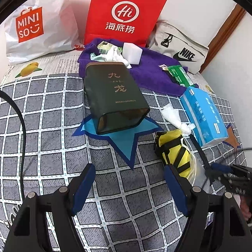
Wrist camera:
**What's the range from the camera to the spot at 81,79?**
Roughly 23.4 cm

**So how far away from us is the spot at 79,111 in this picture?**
Roughly 19.9 cm

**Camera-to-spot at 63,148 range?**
Roughly 16.2 cm

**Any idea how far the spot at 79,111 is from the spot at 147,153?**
Roughly 14.1 cm

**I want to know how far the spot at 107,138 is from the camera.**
Roughly 19.6 cm

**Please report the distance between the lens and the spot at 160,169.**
Roughly 18.9 cm

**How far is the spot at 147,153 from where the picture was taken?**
Roughly 20.1 cm

